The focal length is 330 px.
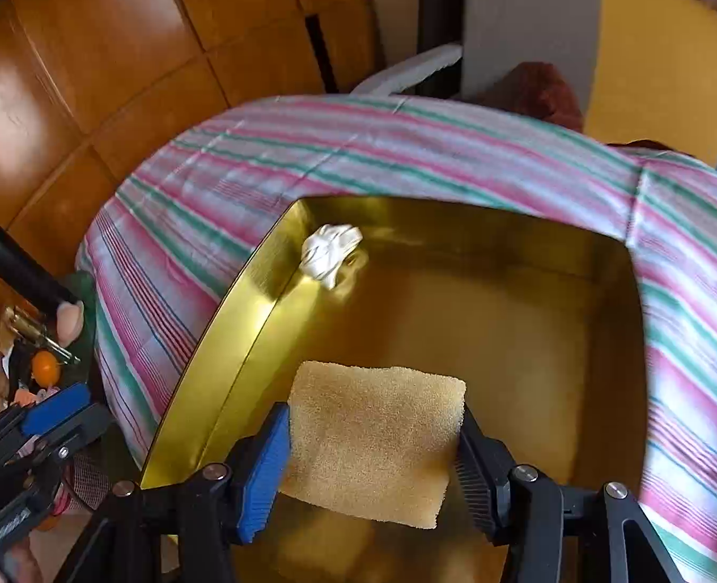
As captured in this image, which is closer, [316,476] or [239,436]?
[316,476]

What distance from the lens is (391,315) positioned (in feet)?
0.797

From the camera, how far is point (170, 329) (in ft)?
0.956

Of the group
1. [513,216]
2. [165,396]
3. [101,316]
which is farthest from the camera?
[101,316]

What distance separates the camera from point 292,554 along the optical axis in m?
0.156

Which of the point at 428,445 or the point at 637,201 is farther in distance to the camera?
the point at 637,201

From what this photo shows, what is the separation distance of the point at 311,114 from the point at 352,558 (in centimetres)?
59.4

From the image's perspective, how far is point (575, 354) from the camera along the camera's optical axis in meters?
0.190

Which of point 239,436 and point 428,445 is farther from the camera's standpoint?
point 239,436

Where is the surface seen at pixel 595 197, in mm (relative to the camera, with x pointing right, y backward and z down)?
(248, -268, -107)

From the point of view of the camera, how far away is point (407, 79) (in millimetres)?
624

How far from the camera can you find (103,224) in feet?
1.695

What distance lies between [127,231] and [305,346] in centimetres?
44.4

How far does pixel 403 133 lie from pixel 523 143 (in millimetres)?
156

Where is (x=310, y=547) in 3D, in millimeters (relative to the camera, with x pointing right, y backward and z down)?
(-32, -157, 159)

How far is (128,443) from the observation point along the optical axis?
0.750ft

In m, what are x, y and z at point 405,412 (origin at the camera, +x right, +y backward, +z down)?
(0.017, -0.110, 0.043)

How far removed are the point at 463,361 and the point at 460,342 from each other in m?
0.015

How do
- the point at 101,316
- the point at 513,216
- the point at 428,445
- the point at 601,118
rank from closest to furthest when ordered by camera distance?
1. the point at 428,445
2. the point at 513,216
3. the point at 101,316
4. the point at 601,118

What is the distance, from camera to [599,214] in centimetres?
25.6

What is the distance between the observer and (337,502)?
102 millimetres

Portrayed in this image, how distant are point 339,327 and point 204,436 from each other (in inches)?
5.30

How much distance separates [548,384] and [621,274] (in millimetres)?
97
